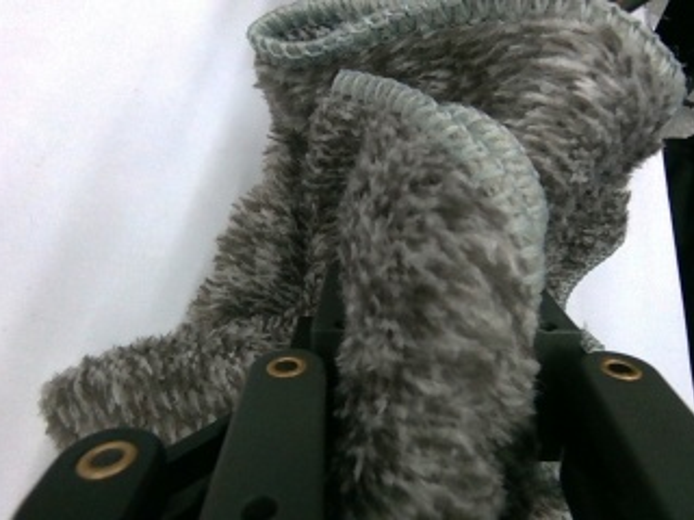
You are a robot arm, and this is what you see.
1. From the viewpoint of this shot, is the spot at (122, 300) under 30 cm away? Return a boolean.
true
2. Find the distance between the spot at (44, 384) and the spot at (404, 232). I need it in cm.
roughly 12 cm
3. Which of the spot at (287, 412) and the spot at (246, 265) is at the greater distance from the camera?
the spot at (246, 265)
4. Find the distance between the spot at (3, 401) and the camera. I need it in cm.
roughly 14 cm
